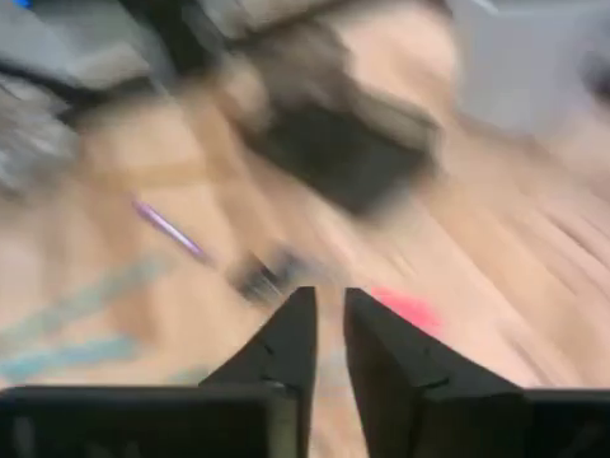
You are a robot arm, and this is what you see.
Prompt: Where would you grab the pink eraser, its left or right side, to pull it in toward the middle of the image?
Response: Left

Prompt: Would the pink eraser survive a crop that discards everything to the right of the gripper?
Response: No

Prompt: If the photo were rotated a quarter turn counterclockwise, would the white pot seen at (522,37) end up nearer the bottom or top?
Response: Top

